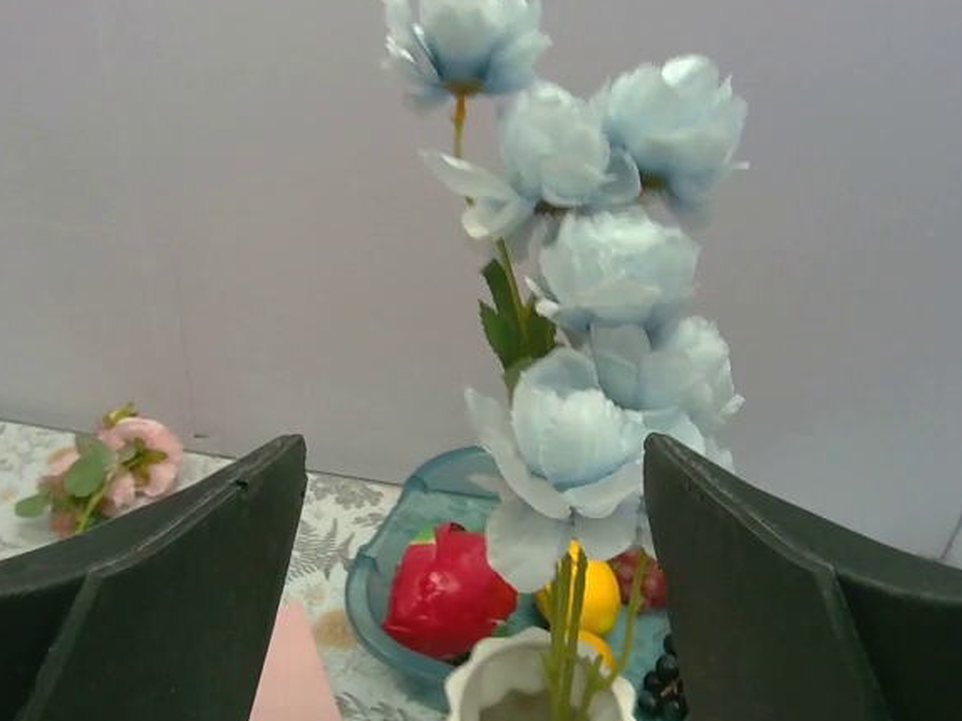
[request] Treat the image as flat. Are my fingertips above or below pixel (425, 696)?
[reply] In the image, the fingertips are above pixel (425, 696).
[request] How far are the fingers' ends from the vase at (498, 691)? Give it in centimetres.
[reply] 15.2 centimeters away.
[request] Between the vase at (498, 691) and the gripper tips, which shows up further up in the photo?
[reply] The gripper tips are further up in the photo.
